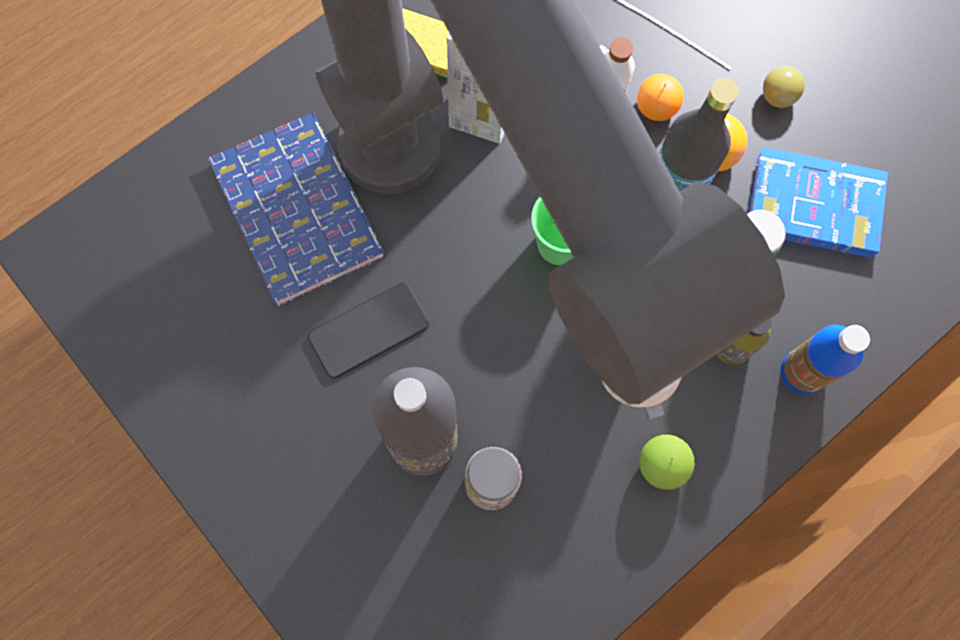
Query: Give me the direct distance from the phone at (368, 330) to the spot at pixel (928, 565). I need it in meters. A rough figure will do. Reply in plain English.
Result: The distance is about 1.3 m.
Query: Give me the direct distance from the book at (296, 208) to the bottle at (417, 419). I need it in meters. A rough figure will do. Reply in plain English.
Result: The distance is about 0.5 m.
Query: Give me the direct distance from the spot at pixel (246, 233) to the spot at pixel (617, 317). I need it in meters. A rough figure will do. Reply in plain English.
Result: The distance is about 0.8 m.
